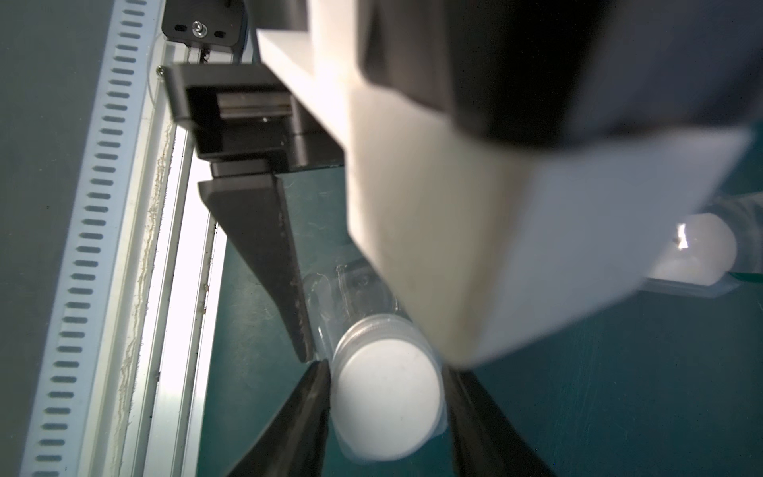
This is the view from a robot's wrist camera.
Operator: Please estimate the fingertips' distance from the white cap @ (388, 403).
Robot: Approx. 0.9 centimeters.
